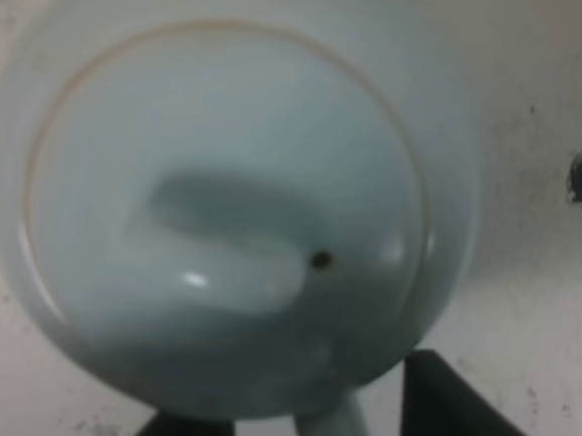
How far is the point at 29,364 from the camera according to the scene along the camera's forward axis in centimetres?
16.2

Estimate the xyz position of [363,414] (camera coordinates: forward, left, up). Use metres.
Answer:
(0.156, -0.019, -0.050)

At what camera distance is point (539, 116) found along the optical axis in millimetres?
143

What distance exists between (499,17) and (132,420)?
13.7 cm

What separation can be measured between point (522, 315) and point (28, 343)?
5.03 inches

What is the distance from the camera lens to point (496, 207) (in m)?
0.149

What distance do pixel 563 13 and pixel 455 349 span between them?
0.278 feet

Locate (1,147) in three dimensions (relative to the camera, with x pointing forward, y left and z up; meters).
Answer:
(0.142, 0.066, 0.016)

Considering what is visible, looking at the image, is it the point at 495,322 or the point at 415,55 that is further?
the point at 495,322

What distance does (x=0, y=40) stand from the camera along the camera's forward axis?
0.137m

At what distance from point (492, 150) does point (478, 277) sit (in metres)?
0.032

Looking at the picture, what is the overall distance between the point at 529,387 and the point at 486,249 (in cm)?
4.2

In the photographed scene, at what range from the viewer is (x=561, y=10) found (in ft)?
0.445

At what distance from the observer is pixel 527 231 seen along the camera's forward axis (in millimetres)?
151

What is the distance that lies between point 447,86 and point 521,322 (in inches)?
2.53

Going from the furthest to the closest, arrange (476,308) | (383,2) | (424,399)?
(476,308)
(383,2)
(424,399)

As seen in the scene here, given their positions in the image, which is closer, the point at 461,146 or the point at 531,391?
the point at 461,146

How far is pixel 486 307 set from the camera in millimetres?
157

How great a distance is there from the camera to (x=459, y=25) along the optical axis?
136mm

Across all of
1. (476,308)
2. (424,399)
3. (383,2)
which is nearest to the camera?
(424,399)

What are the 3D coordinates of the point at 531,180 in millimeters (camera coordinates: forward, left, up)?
(147, -57, 9)

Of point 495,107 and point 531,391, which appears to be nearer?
point 495,107

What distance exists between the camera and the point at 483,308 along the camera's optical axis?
157 millimetres
